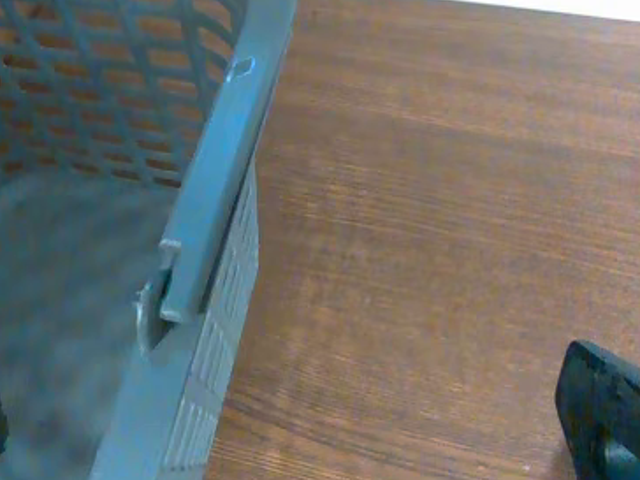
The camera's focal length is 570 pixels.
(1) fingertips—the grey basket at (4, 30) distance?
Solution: 13.0 inches
